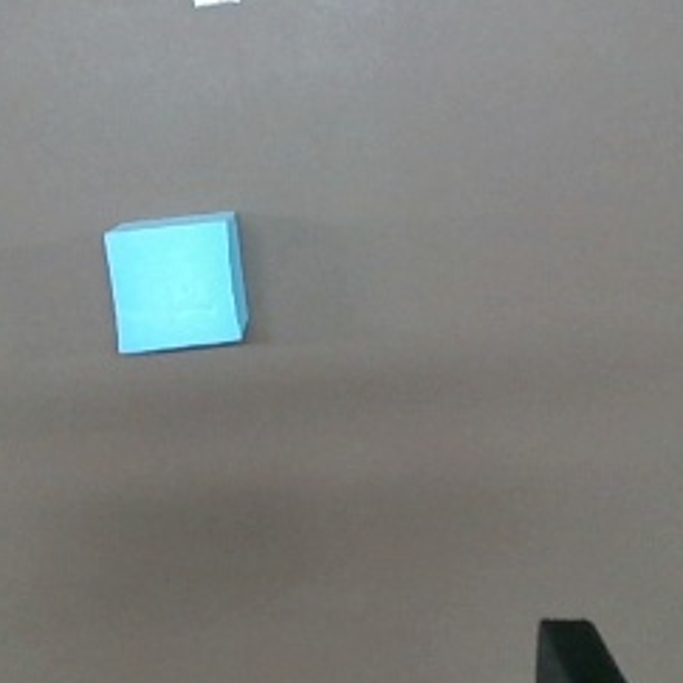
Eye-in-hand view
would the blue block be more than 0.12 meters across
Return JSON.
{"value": false}

